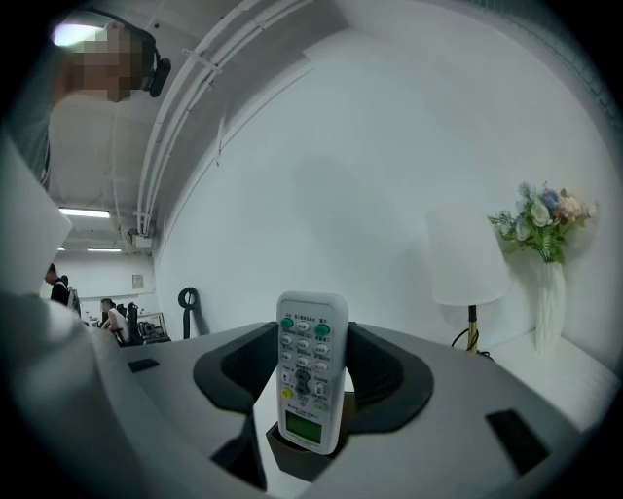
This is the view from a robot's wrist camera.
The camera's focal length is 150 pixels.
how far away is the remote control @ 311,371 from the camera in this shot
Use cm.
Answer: 9.4
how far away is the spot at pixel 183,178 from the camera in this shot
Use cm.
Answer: 167.1
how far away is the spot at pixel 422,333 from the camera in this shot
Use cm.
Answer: 30.0
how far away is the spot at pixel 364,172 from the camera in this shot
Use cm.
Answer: 40.1
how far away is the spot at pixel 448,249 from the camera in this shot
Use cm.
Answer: 20.3
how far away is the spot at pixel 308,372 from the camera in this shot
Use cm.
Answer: 9.5
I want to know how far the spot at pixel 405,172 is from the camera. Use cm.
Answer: 33.9
